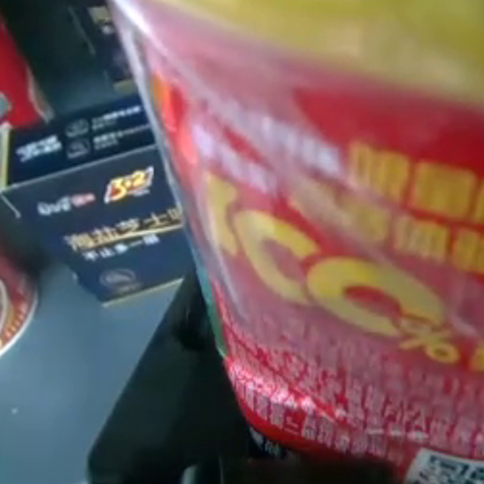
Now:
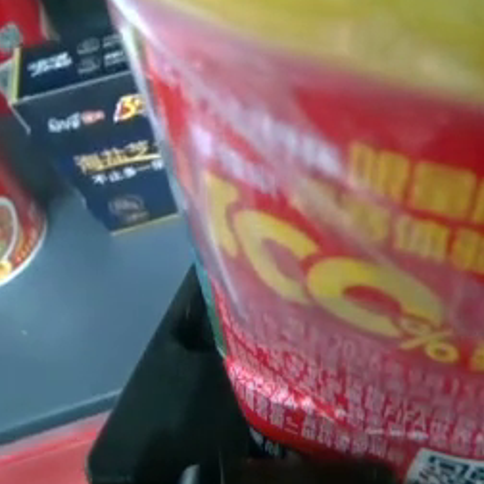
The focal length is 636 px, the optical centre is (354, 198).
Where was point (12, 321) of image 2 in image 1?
[3, 399]
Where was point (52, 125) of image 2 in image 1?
[42, 209]
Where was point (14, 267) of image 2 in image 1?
[4, 343]
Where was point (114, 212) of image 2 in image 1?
[106, 284]
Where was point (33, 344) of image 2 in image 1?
[25, 424]
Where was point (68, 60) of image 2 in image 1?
[57, 144]
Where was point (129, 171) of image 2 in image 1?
[120, 247]
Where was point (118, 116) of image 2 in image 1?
[108, 197]
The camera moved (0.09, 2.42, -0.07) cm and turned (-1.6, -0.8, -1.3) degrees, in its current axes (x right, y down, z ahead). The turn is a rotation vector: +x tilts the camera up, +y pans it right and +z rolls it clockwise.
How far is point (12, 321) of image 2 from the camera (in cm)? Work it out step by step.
Same point in image 1: (3, 399)
Lens distortion: small
Corrected for the turn = (3, 399) rotated by (1.6, 0.8, 1.3) degrees = (13, 370)
Parallax in y = 370 − 321 = 49 px
Pixels from centre = 370 − 198 = 172 px
Depth = (focal length × move down − pixels from centre × move ahead) / parallax = (636 × 2.42 − 172 × (-0.07)) / 49 = (1539.12 − (-12.04)) / 49 = 1551.16 / 49 = 31.7 cm
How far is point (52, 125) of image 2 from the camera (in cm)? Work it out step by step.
Same point in image 1: (42, 209)
Lens distortion: small
Corrected for the turn = (42, 209) rotated by (1.6, 0.8, 1.3) degrees = (53, 184)
Parallax in y = 184 − 125 = 59 px
Pixels from centre = 184 − 198 = -14 px
Depth = (focal length × move down − pixels from centre × move ahead) / parallax = (636 × 2.42 − (-14) × (-0.07)) / 59 = (1539.12 − 0.98) / 59 = 1538.14 / 59 = 26.1 cm
